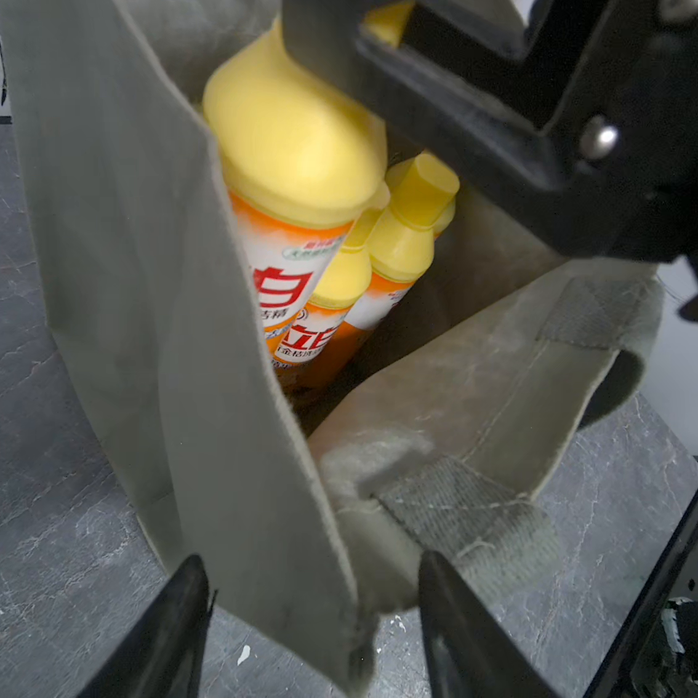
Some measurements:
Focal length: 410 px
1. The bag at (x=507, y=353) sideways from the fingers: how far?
right by 8.4 centimetres
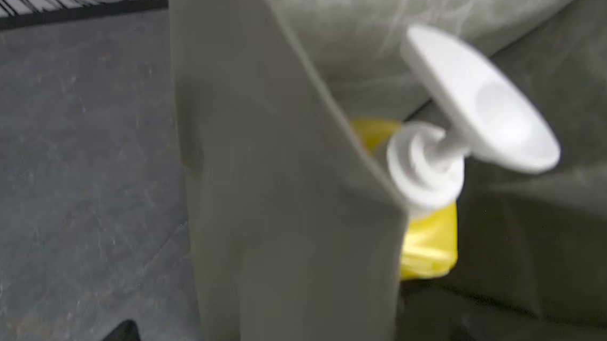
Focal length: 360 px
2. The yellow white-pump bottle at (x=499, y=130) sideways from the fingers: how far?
right by 6.0 centimetres
